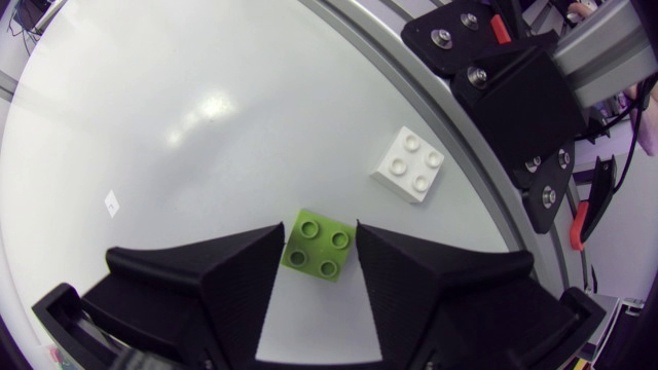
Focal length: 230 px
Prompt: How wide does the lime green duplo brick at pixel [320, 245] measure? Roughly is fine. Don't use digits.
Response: Thirty-one millimetres.

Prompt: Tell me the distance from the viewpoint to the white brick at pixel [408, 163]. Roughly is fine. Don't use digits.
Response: One hundred twenty-two millimetres.

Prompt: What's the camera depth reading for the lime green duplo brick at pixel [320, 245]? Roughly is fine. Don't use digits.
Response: One hundred sixteen millimetres.

